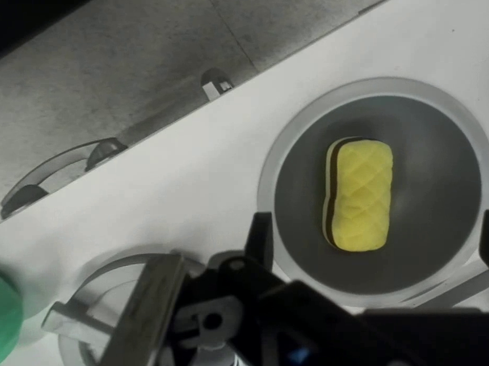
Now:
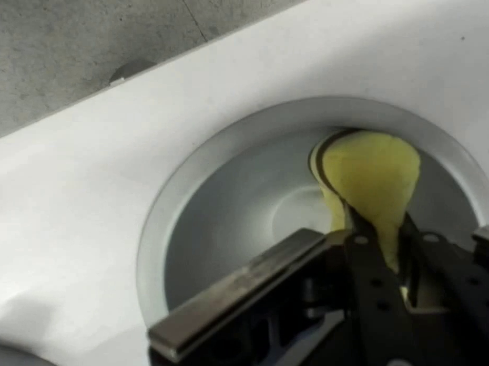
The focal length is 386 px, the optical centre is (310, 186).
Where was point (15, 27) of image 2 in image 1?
[85, 54]
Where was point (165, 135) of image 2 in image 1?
[272, 110]
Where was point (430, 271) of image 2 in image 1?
on the gripper
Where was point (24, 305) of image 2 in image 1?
[189, 227]
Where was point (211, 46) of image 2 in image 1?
[298, 53]
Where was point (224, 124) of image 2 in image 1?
[307, 100]
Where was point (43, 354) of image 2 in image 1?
[201, 259]
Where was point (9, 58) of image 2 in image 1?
[81, 79]
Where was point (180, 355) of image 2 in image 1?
on the gripper
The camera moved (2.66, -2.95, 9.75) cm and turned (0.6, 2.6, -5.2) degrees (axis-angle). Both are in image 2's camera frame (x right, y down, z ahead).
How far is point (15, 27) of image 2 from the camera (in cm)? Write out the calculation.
Match in image 1: (85, 54)
Lens distortion: small
Without the rotation = (85, 54) rotated by (-0.6, -2.6, 5.2) degrees = (75, 34)
Disparity in x = 75 - 15 = 60 px
Pixels from centre = 75 - 310 = -235 px
Depth = (focal length * move right - pixels from centre * move ahead) / disparity = (386 * 2.66 - (-235) * 9.75) / 60 = (1026.76 - (-2291.25)) / 60 = 3318.01 / 60 = 55.3 cm
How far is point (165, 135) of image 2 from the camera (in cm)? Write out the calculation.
Match in image 1: (272, 110)
Lens distortion: small
Without the rotation = (272, 110) rotated by (-0.6, -2.6, 5.2) degrees = (261, 110)
Disparity in x = 261 - 165 = 96 px
Pixels from centre = 261 - 310 = -49 px
Depth = (focal length * move right - pixels from centre * move ahead) / disparity = (386 * 2.66 - (-49) * 9.75) / 96 = (1026.76 - (-477.75)) / 96 = 1504.51 / 96 = 15.7 cm
